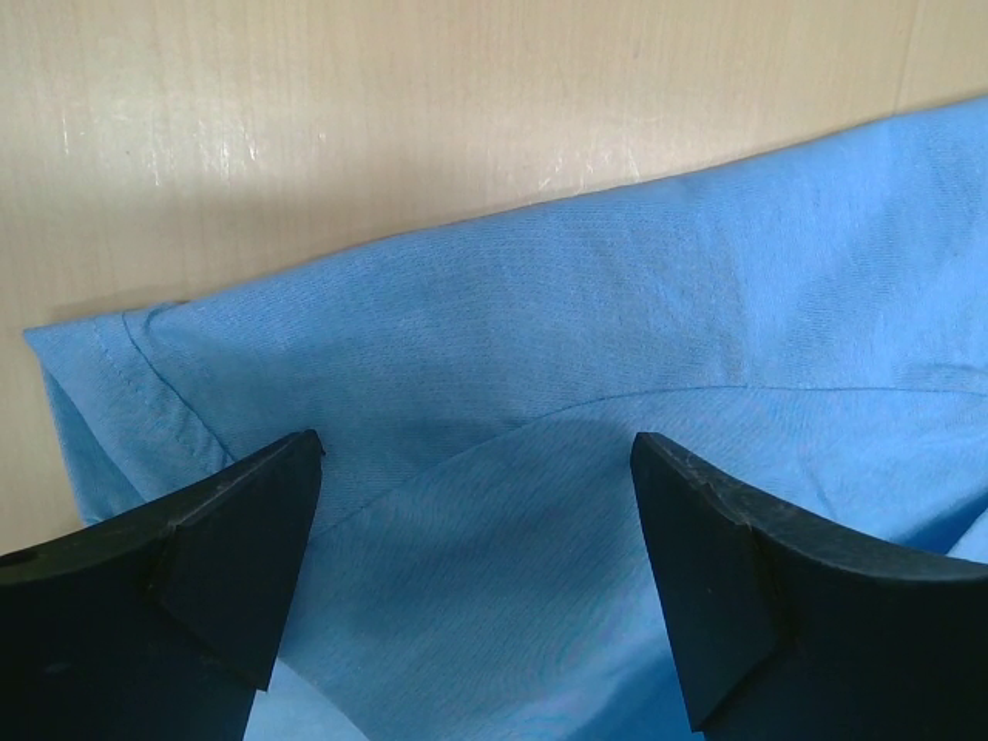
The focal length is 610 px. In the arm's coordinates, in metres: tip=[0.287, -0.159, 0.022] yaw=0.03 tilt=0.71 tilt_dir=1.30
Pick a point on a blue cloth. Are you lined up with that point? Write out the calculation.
Blue cloth: pixel (510, 340)
Where the gripper would land if lowered straight down: (472, 441)
Offset right in the image ≈ 0.009 m
Offset up in the image ≈ 0.026 m
Image right, in the arm's axes = (cos(yaw), sin(yaw)) = (cos(0.03), sin(0.03)) = (1.000, 0.030)
Image up, in the arm's axes = (-sin(yaw), cos(yaw)) = (-0.030, 1.000)
Move = offset right * image right + offset up * image up = 0.009 * (1.000, 0.030) + 0.026 * (-0.030, 1.000) = (0.008, 0.026) m
New position = tip + move = (0.287, -0.159) + (0.008, 0.026) = (0.295, -0.133) m
Distance to move = sqrt(0.008^2 + 0.026^2) = 0.027 m
Lined up (within 0.02 m)? 0.027 >= 0.02, so no
